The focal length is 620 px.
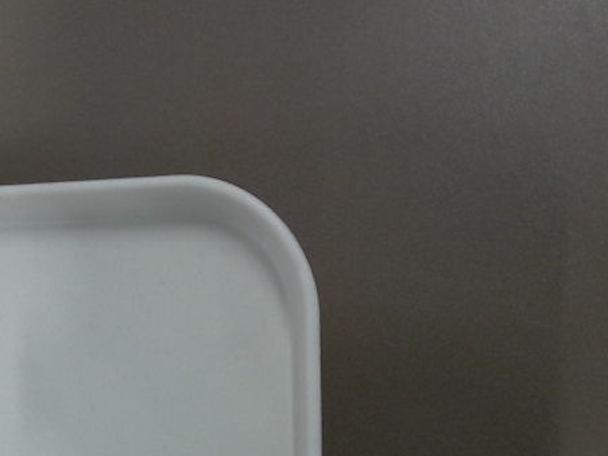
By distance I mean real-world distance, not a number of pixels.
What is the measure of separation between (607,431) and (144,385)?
137mm

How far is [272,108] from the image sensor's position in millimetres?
213

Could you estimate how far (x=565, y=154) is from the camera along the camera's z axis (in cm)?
20.1

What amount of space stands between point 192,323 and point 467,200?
95mm

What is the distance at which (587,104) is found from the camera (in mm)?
202

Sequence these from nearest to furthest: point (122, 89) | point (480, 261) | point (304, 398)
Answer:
1. point (304, 398)
2. point (480, 261)
3. point (122, 89)

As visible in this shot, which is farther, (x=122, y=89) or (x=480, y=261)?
(x=122, y=89)

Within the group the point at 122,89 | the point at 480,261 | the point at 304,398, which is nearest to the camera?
the point at 304,398

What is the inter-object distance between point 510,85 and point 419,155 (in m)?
0.036

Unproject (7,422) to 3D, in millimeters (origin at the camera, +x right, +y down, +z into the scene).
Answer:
(-84, 55, 170)

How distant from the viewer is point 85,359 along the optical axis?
6.82 inches

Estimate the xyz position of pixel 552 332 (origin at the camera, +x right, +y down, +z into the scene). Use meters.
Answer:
(0.075, 0.032, 0.195)

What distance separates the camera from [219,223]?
0.585ft

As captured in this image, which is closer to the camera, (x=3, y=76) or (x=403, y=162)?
(x=403, y=162)

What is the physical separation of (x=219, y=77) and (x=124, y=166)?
46 mm

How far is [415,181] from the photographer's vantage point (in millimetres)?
205

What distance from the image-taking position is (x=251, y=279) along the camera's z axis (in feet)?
0.578

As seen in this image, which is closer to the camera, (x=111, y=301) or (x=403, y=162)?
(x=111, y=301)

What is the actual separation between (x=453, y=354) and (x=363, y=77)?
94 millimetres

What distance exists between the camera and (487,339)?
0.645 ft

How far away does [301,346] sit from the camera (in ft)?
0.568

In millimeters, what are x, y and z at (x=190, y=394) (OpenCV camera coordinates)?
(-32, 46, 171)

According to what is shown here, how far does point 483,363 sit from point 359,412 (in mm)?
41
